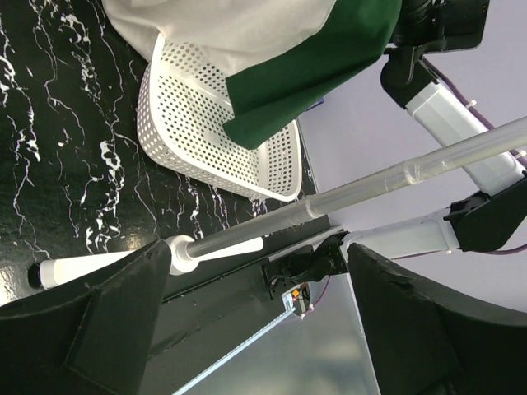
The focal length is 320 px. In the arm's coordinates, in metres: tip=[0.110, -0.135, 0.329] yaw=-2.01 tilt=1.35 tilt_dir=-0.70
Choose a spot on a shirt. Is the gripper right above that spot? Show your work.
Shirt: pixel (246, 34)
Going straight down, the gripper lands at: (33, 285)
Error right in the image ≈ 0.121 m
Error up in the image ≈ 0.336 m
Image right, in the arm's axes = (cos(yaw), sin(yaw)) = (cos(-2.01), sin(-2.01)) = (-0.425, -0.905)
Image up, in the arm's axes = (-sin(yaw), cos(yaw)) = (0.905, -0.425)
Move = error right × image right + error up × image up = 0.121 × (-0.425, -0.905) + 0.336 × (0.905, -0.425) = (0.253, -0.252) m
Target = tip + move = (0.110, -0.135) + (0.253, -0.252) = (0.363, -0.387) m
Length of the move = √(0.253² + (-0.252)²) = 0.357 m
Lined up (within 0.02 m)? 0.357 ≥ 0.02, so no
